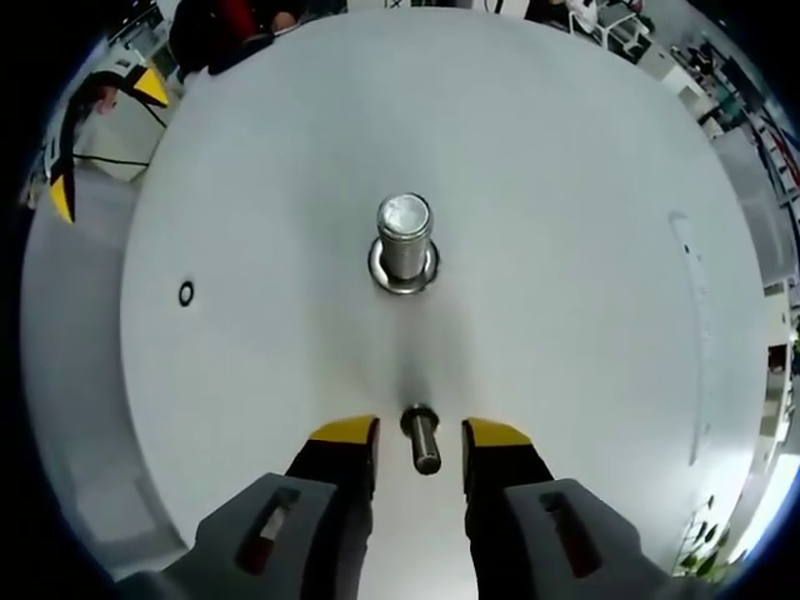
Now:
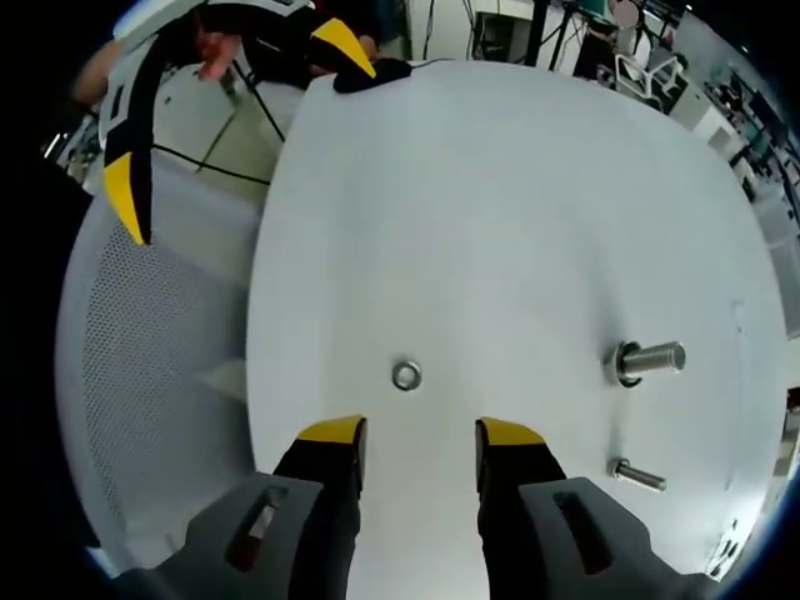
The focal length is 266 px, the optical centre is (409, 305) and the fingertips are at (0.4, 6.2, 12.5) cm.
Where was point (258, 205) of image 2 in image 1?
[140, 186]
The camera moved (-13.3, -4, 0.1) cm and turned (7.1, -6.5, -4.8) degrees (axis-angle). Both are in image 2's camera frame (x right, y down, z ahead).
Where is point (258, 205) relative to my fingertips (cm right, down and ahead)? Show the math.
Same point in image 1: (140, 186)
Lens distortion: too large to triangulate
Estimated depth ≈ 21.5 cm
Right of the camera ≈ -14.6 cm
Down from the camera ≈ -9.7 cm
From the fingertips = (right, down, depth) - fingertips = (-14.6, -9.7, 21.5) - (0.4, 6.2, 12.5) = (-15.0, -15.9, 9.0) cm
Would the fingertips close on that exact spot? no
